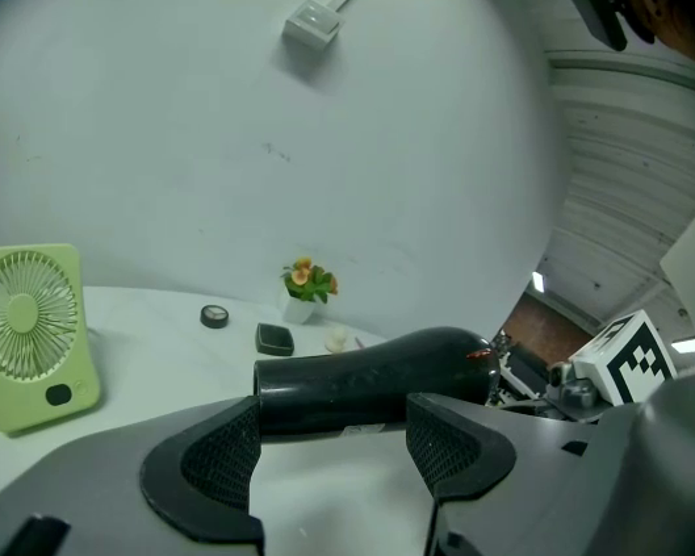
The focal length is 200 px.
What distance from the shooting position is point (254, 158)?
31.3 cm

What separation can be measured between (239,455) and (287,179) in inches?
15.93

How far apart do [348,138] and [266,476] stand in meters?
0.549

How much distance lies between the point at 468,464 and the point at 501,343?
4.174 metres

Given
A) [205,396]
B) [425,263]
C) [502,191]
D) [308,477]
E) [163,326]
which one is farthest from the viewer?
[502,191]

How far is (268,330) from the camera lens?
1.079ft

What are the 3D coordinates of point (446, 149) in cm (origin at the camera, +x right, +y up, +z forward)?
(27.6, 36.2, 49.0)

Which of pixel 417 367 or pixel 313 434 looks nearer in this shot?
pixel 313 434

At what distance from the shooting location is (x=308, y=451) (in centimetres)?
18.1

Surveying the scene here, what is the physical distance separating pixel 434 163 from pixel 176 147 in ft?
1.894

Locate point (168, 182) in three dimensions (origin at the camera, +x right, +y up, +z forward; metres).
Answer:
(-0.301, 0.176, 0.255)

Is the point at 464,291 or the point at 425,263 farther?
the point at 464,291

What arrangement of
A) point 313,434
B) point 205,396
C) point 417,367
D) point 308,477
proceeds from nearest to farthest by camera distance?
point 313,434, point 417,367, point 308,477, point 205,396

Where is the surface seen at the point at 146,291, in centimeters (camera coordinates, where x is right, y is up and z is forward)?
(-36.0, -1.4, 25.9)

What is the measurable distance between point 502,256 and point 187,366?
4.149 ft

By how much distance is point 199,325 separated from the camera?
0.271 meters

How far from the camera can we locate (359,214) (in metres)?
0.457

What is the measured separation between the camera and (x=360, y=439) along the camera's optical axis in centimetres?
23.1

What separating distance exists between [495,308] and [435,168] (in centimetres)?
112.1

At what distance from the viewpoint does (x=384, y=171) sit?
0.441 metres

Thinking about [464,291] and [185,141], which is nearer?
[185,141]

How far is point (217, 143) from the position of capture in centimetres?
27.3

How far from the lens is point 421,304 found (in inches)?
28.00
